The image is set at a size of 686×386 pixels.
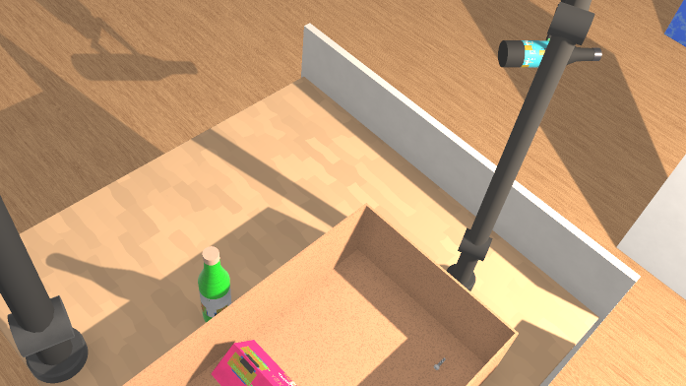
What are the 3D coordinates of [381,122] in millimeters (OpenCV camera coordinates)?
(99, -180, 1703)

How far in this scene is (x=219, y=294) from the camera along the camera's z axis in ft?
4.200

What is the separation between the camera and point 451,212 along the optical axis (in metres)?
1.615

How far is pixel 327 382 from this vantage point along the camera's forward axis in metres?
1.322

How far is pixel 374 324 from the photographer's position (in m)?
1.409

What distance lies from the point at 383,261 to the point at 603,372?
53.14 inches

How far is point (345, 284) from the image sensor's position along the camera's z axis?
4.799ft

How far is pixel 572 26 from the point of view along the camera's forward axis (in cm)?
100.2

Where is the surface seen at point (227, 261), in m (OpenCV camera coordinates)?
(-0.253, 0.150, 1.474)

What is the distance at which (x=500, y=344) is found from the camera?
4.250ft

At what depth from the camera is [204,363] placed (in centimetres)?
129.3

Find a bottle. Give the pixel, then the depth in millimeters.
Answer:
(214, 285), 1258 millimeters

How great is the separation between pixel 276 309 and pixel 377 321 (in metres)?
0.215

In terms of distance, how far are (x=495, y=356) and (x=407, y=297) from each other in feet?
0.957

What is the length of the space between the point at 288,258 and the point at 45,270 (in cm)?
51.0
